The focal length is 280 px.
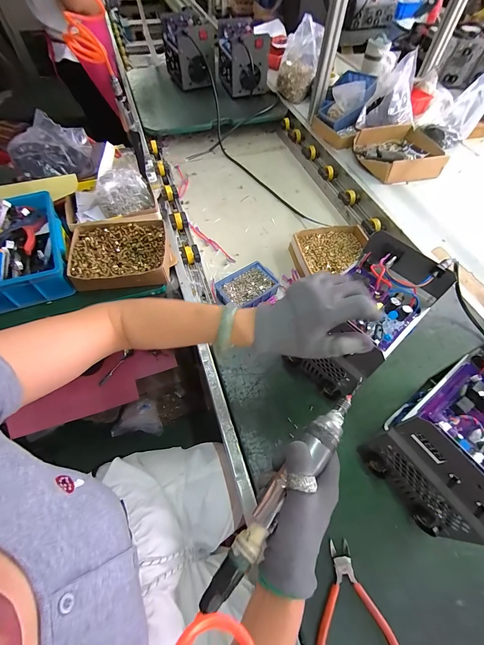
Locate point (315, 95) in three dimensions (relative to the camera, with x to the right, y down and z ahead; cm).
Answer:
(27.7, -86.1, 107.4)

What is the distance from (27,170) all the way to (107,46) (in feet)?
3.625

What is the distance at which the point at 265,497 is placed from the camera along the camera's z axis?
1.029ft

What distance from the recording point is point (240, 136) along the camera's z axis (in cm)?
118.1

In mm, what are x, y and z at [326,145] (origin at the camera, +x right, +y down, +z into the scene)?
(310, -654, 1044)

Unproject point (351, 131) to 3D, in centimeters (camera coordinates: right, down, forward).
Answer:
(39.4, -68.8, 102.1)

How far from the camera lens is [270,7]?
1.569 meters

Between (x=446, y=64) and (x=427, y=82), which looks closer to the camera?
(x=427, y=82)

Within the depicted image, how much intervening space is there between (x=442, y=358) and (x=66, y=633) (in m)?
0.679

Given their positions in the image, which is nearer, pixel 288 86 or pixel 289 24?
pixel 288 86

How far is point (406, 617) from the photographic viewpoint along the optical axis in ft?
1.228

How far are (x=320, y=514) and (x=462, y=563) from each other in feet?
0.918

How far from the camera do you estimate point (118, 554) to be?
0.842 ft

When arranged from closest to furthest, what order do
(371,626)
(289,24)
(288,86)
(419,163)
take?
(371,626)
(419,163)
(288,86)
(289,24)

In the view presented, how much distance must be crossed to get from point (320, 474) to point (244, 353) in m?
0.276

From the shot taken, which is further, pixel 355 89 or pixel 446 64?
pixel 446 64

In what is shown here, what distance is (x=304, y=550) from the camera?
0.289 metres

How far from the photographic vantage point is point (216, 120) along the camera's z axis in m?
1.112

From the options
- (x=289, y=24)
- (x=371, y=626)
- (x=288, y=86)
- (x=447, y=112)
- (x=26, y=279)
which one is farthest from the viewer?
(x=289, y=24)

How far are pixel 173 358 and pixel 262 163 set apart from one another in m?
0.829

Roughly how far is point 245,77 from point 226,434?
135.5 cm

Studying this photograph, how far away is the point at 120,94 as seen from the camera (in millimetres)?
832

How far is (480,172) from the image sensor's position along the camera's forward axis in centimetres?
95.5
